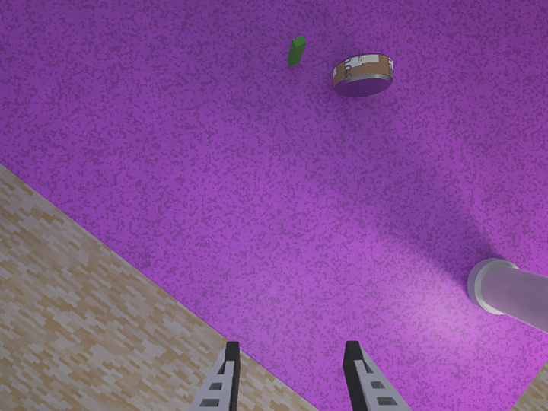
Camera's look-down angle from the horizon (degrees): 85 deg
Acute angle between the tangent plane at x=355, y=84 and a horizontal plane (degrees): 90 deg
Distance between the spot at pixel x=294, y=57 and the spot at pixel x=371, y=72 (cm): 11.8 cm
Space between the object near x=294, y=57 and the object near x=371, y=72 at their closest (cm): 5.2 cm
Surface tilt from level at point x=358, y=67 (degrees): 27 deg
